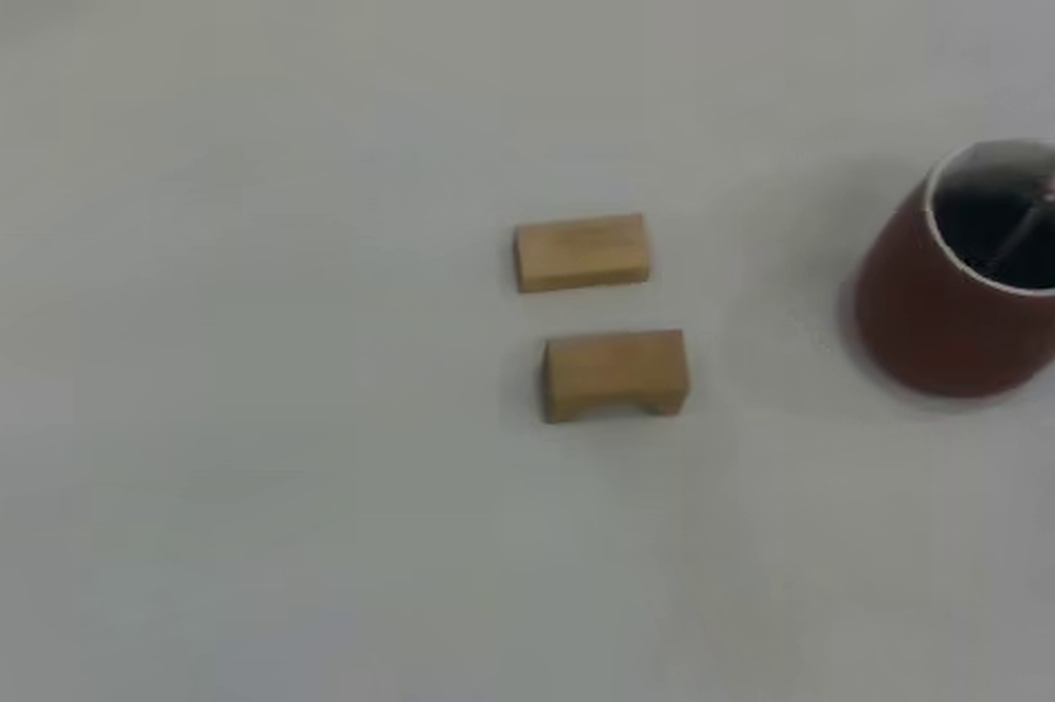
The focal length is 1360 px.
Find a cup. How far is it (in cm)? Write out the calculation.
Position in the image: (962, 287)
Opposite edges: (961, 149), (961, 396)
Apparent size = 396 − 149 = 247 px
Real size ≈ 10.6 cm
Depth = focal length × real size ÷ apparent size = 1360 × 10.6 ÷ 247 = 58.4 cm
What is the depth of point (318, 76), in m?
0.70
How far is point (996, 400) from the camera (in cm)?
62.2
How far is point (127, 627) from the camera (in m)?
0.59
